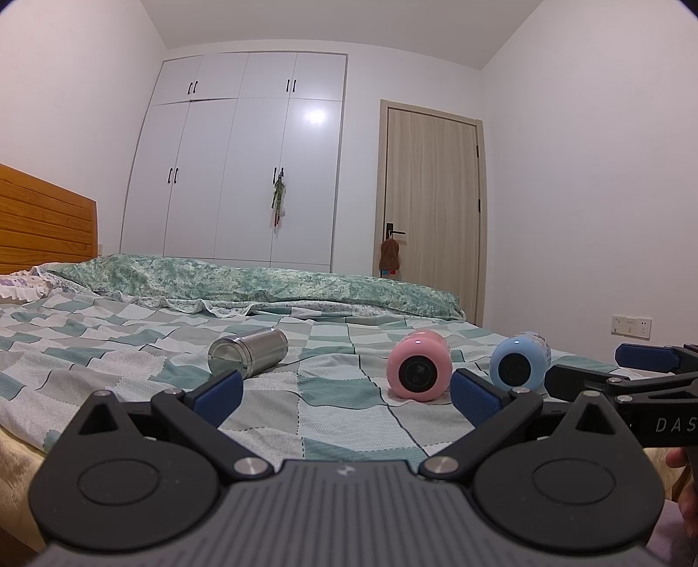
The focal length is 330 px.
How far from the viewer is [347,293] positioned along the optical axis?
1141mm

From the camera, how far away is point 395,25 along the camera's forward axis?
2.044 m

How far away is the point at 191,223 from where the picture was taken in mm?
2205

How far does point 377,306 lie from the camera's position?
113.1 cm

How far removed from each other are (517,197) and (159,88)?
312.6cm

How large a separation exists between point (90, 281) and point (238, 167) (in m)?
1.515

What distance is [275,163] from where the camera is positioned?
2263 mm

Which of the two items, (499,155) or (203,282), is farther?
(499,155)

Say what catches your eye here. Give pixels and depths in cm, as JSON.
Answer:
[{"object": "steel cup", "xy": [248, 357], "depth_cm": 40.1}, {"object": "bed", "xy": [332, 418], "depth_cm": 30.7}]

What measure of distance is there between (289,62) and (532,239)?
94.21 inches

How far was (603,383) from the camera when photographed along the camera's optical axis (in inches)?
4.67

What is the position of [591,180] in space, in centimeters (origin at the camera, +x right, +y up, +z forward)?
(134.0, 61.3, 135.2)

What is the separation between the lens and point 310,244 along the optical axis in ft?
7.554

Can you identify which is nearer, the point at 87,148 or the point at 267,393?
the point at 267,393

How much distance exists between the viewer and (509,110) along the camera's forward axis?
2.077 metres

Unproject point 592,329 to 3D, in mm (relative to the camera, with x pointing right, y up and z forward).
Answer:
(1294, -202, 1373)

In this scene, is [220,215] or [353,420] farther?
[220,215]

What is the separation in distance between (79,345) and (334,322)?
0.722 meters
